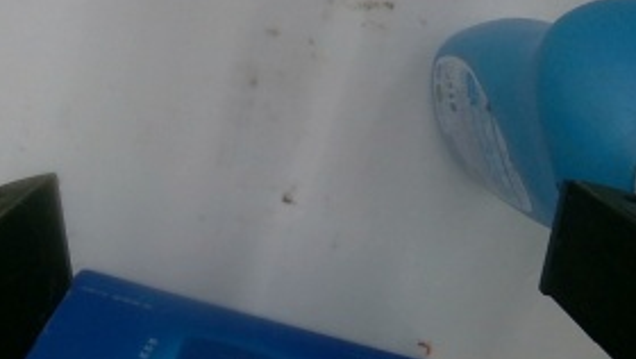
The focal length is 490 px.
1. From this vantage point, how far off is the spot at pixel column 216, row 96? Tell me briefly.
I'd estimate 30.1 centimetres.
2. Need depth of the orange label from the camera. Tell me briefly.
I don't see the orange label anywhere in the frame.
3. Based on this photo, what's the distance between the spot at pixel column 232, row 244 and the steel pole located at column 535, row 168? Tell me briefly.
I don't see the steel pole anywhere in the frame.
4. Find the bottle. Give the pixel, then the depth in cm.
column 557, row 96, 15.0 centimetres
